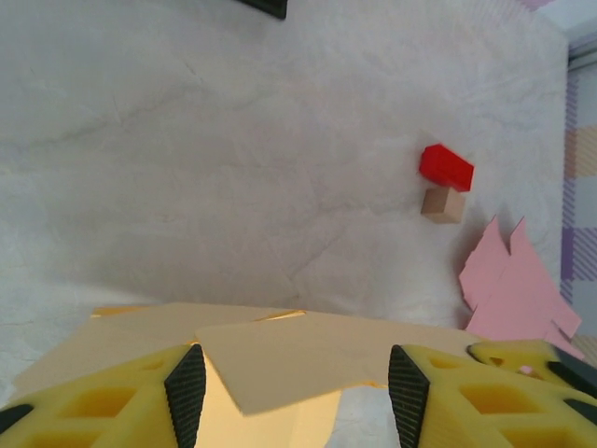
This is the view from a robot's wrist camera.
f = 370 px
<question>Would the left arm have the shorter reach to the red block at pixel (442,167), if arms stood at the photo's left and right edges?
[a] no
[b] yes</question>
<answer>[a] no</answer>
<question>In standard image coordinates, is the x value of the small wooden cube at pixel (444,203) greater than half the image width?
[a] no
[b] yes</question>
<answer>[b] yes</answer>
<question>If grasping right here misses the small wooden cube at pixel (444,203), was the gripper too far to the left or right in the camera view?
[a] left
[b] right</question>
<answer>[a] left</answer>
